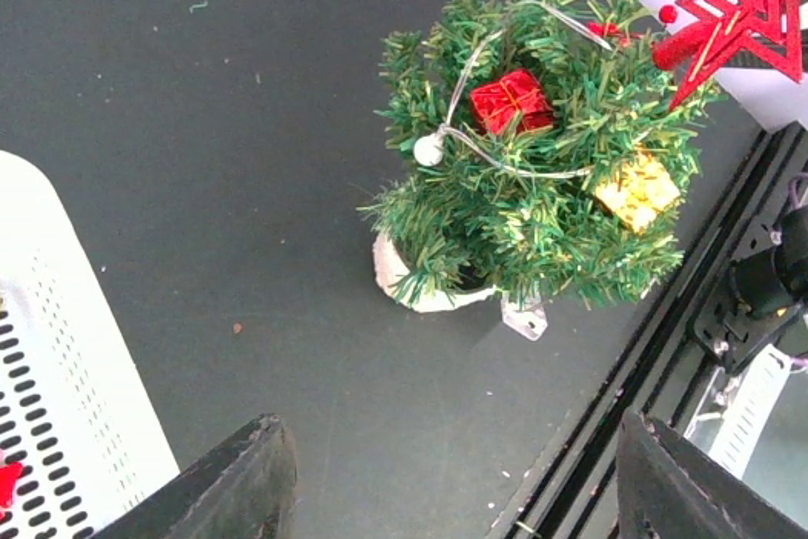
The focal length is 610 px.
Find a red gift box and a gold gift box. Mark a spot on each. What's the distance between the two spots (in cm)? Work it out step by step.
Red gift box: pixel (501, 100), depth ~ 30.1 cm
Gold gift box: pixel (641, 189), depth ~ 30.2 cm
Difference in the image plane ~ 8.3 cm
Depth difference = 30.2 - 30.1 = 0.1 cm
Straight-line distance = sqrt(difference in the image plane**2 + depth difference**2) = sqrt(8.3**2 + 0.1**2) = 8.3 cm
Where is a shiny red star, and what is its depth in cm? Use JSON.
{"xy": [756, 0], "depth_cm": 21.3}
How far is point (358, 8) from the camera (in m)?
0.583
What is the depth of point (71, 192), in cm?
41.9
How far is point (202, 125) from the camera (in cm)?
47.6
